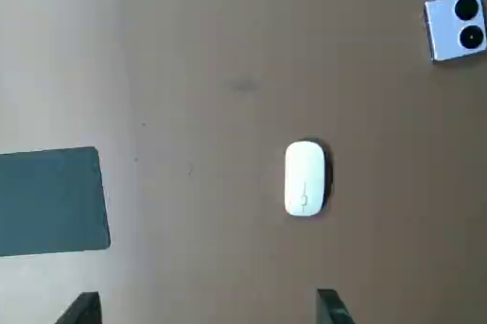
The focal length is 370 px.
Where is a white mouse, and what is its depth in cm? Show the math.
Position in the image: (304, 156)
Edge pixels: (304, 141), (304, 215)
Size in the image = 215 - 141 = 74 px
Real size ≈ 11.1 cm
Distance from the camera = focal length × real size / size in the image = 370 × 11.1 / 74 = 55.5 cm
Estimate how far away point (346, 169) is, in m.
0.554
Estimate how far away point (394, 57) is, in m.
0.533
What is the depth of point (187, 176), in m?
0.563
